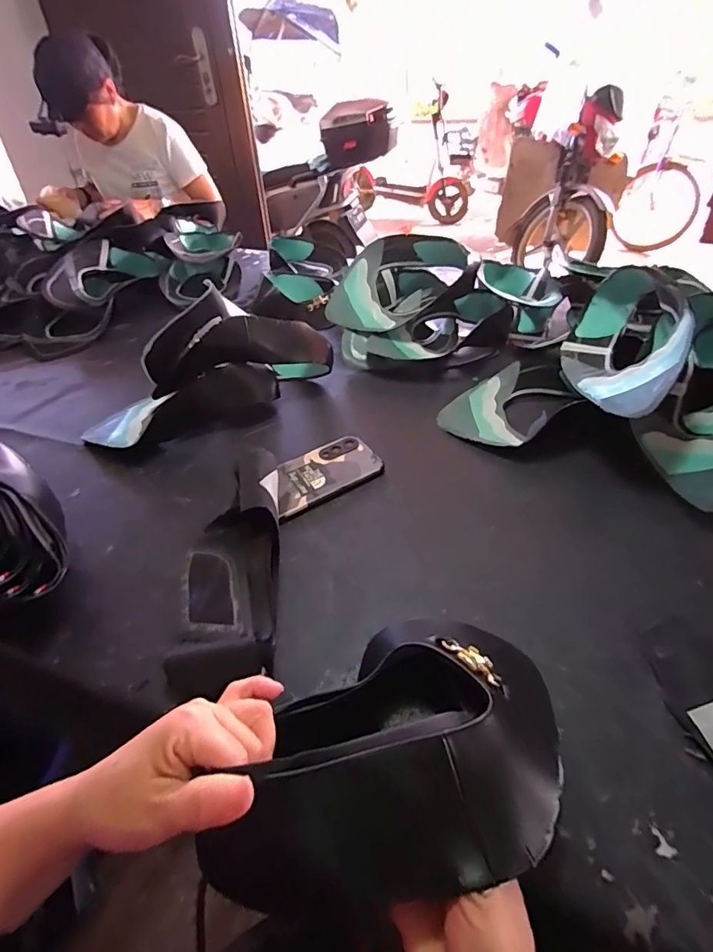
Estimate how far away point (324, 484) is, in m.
0.57
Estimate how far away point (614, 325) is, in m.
0.57
